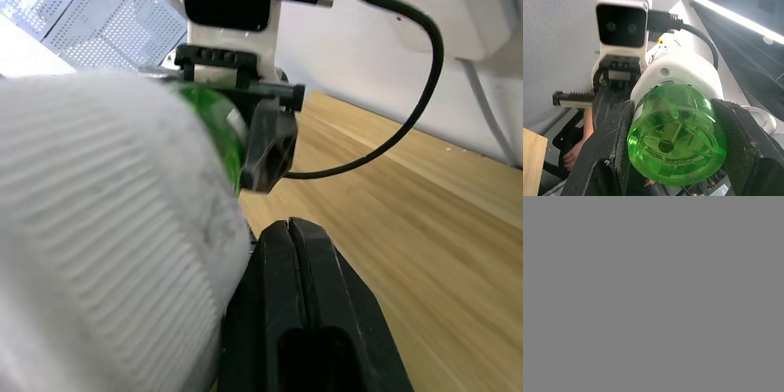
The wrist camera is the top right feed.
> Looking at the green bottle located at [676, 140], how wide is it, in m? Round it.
About 0.04 m.
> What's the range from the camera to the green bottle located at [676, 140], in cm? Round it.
I'd say 8 cm.
